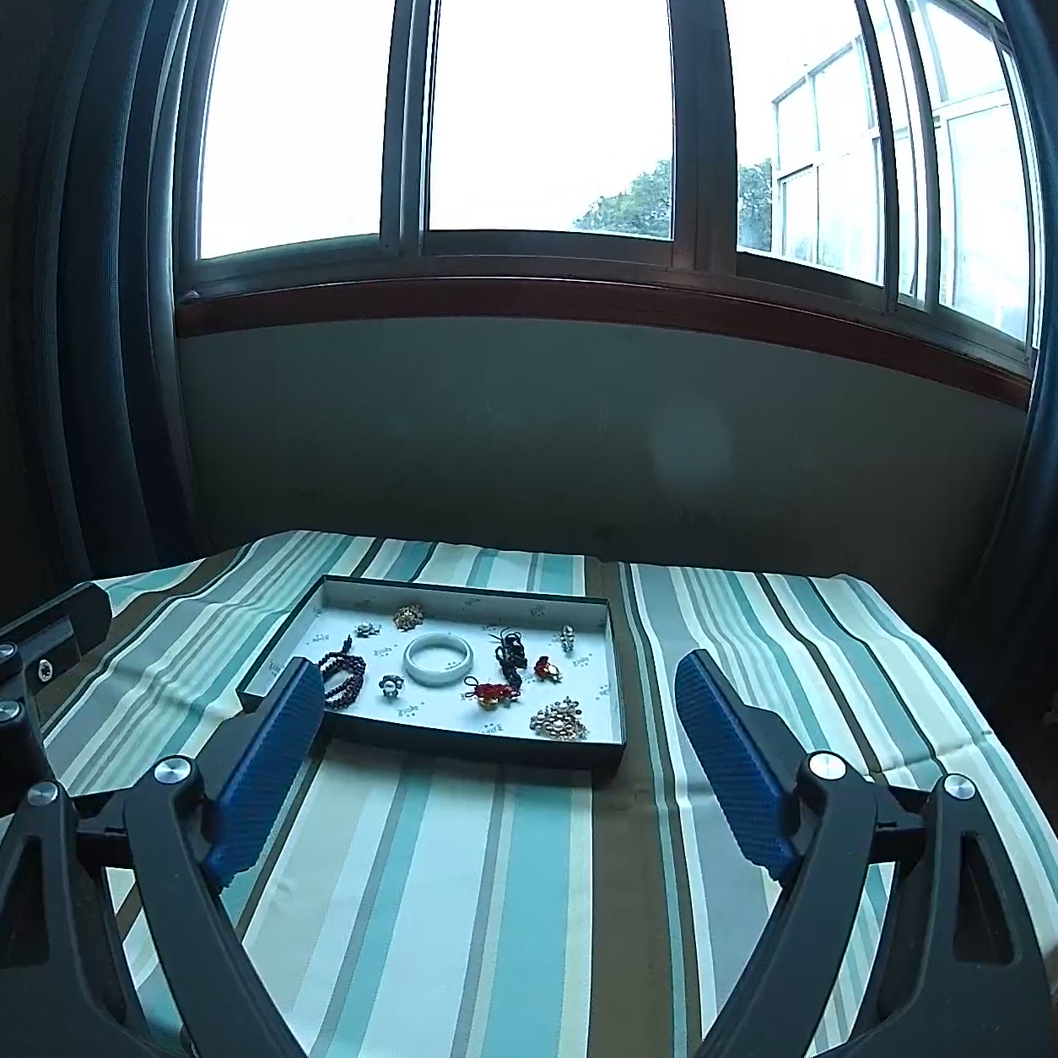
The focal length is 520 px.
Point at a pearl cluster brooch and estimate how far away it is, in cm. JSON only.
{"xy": [559, 719], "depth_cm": 41.6}
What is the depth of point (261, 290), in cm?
86.2
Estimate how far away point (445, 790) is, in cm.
35.9
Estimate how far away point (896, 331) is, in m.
0.77
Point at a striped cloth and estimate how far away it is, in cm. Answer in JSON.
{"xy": [494, 873], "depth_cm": 29.4}
